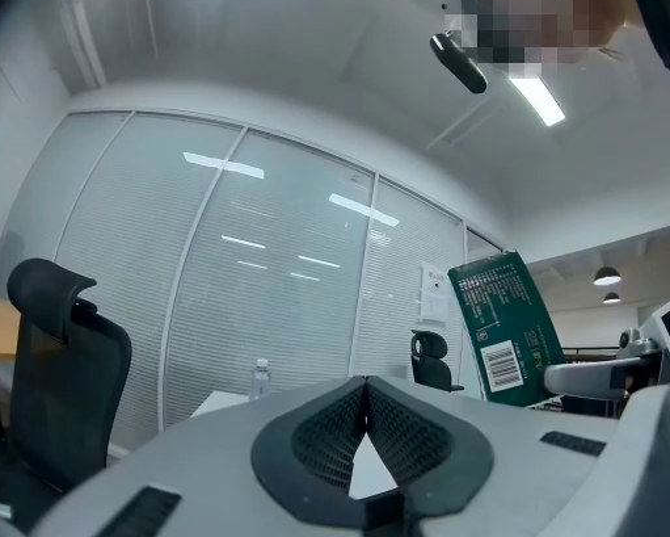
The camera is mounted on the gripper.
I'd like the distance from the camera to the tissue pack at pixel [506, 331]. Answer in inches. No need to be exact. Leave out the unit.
6
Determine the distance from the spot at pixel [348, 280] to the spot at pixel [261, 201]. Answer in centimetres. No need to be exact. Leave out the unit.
75
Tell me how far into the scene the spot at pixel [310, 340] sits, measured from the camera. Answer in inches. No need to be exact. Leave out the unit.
44
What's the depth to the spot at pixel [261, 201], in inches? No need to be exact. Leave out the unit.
48
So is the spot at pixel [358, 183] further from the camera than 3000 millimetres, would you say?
no
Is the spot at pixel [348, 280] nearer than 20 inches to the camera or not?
no
